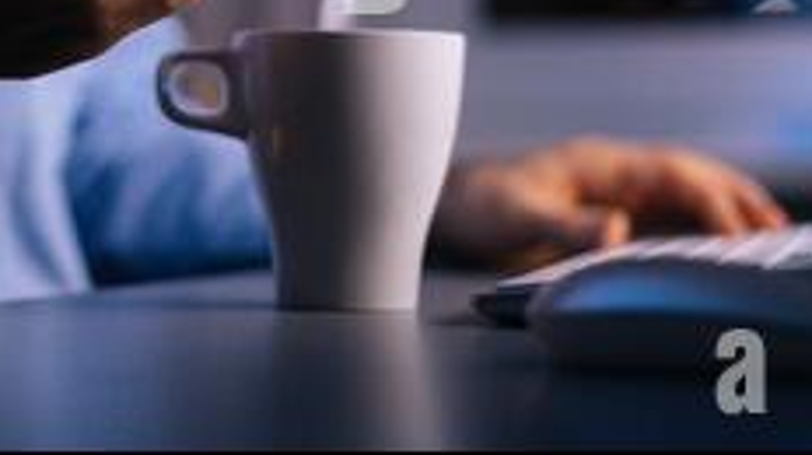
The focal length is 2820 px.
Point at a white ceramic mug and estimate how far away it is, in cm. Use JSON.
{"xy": [337, 152], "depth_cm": 97.6}
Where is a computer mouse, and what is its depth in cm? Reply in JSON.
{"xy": [712, 309], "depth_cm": 81.9}
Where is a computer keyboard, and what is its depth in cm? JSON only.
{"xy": [691, 250], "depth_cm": 101.2}
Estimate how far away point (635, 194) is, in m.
1.250
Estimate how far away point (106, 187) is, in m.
1.389
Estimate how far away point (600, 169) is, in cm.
125.5
